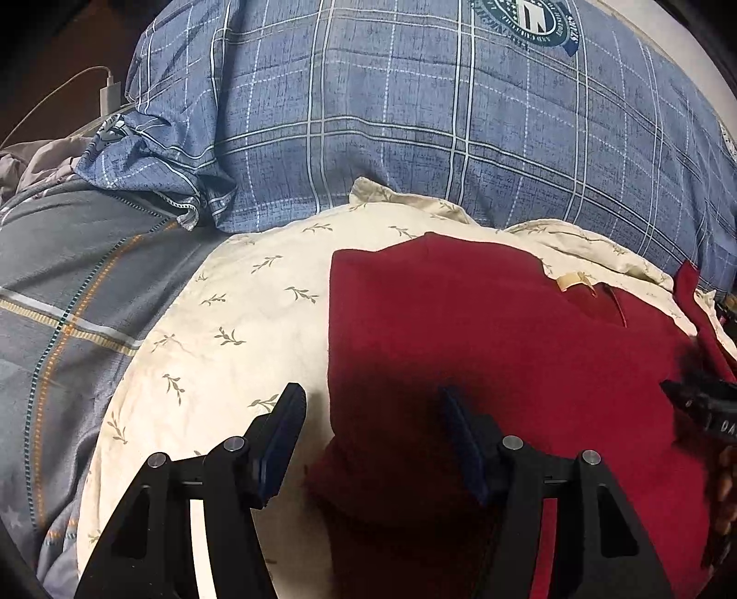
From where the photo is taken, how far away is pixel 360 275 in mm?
170

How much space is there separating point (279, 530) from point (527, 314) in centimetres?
16.9

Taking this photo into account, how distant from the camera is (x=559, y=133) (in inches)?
8.62

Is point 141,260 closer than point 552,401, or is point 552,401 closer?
point 552,401

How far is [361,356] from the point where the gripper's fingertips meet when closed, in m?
0.02

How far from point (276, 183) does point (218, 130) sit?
101 millimetres

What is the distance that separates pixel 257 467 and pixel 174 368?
11.9 centimetres

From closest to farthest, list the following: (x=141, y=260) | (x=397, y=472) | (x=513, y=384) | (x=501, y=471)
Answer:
1. (x=501, y=471)
2. (x=397, y=472)
3. (x=513, y=384)
4. (x=141, y=260)

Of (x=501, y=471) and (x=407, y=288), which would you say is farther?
(x=407, y=288)

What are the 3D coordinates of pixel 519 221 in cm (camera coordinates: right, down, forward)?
(16.5, -10.7, 27.9)

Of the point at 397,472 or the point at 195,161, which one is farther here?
the point at 195,161

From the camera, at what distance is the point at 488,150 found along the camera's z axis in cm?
23.8

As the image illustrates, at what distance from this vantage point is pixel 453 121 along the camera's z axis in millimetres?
229

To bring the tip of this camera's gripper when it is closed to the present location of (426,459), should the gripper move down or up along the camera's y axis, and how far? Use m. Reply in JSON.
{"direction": "down", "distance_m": 0.022}

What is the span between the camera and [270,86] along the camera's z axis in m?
0.22

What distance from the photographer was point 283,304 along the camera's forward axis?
0.586 feet

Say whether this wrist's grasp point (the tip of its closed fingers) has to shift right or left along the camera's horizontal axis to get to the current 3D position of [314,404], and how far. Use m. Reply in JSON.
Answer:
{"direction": "left", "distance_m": 0.029}

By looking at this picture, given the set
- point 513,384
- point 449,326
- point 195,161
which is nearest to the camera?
point 513,384

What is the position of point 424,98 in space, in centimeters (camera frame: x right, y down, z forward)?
(5.2, -21.7, 22.1)

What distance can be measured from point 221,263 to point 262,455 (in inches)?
8.27

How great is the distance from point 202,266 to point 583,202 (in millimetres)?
425

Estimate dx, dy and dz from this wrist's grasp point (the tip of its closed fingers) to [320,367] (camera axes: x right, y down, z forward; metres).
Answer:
(-0.028, -0.007, 0.020)

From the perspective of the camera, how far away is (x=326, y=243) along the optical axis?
0.22 m

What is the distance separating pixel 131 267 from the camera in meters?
0.18

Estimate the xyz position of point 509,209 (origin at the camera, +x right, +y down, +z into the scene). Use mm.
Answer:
(149, -117, 272)

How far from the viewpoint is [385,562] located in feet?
0.26

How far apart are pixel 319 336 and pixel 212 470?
107 millimetres
